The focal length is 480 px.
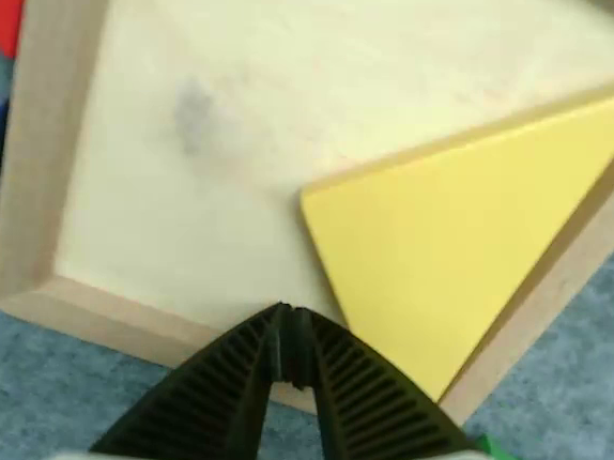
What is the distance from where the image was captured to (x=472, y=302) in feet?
0.354

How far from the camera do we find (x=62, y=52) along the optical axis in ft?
0.284

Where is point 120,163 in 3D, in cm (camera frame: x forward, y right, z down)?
(10.2, -3.9, -1.4)

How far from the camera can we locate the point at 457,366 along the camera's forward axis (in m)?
0.117

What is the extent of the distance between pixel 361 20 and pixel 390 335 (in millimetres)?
68

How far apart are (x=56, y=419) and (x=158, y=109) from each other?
0.336ft

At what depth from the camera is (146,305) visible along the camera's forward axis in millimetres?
120

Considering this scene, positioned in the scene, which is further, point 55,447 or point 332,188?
point 55,447

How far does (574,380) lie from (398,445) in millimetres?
75

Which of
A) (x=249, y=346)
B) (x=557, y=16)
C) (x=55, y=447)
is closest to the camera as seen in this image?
(x=557, y=16)

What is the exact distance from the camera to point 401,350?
0.113 m

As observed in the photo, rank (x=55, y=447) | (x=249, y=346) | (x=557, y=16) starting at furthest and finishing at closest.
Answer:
1. (x=55, y=447)
2. (x=249, y=346)
3. (x=557, y=16)

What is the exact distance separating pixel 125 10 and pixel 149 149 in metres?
0.026

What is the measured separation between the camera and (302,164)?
0.101 meters

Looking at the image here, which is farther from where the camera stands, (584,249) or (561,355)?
(561,355)

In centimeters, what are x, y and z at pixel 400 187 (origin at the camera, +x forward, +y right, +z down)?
(9.6, 1.9, -0.8)

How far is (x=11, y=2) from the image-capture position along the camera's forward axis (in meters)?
0.083

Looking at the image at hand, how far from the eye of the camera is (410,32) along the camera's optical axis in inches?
3.46

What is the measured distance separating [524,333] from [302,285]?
5.3cm

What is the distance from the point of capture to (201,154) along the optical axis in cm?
10.1

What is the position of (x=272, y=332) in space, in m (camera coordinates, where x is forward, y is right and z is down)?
(0.108, -0.008, 0.023)

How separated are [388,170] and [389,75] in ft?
0.059

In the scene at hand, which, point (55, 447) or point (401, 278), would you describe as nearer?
point (401, 278)
